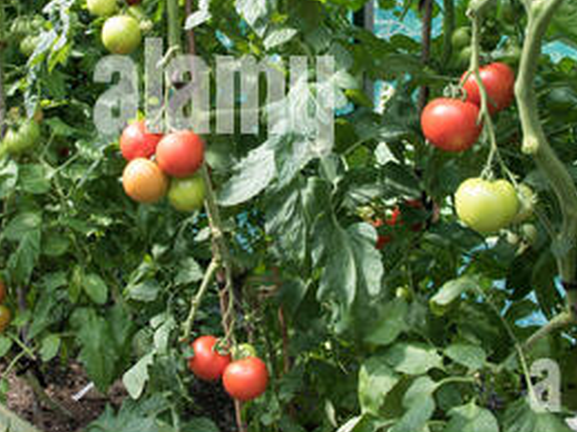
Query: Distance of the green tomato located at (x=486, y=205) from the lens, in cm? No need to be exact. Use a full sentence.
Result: Along the camera's viewing axis, the green tomato located at (x=486, y=205) is 101 centimetres out.
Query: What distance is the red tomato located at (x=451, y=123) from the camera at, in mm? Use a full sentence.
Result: Seen from the camera, the red tomato located at (x=451, y=123) lies at a depth of 1036 millimetres.
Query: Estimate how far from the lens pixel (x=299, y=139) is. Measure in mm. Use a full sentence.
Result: From where the picture was taken, pixel (x=299, y=139) is about 1107 millimetres away.
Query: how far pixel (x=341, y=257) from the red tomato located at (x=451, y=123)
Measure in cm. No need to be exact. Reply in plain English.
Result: Straight-line distance, pixel (x=341, y=257) to the red tomato located at (x=451, y=123): 22 centimetres.
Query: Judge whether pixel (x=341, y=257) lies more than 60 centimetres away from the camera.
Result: Yes.
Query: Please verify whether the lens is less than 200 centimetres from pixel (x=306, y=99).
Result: Yes.
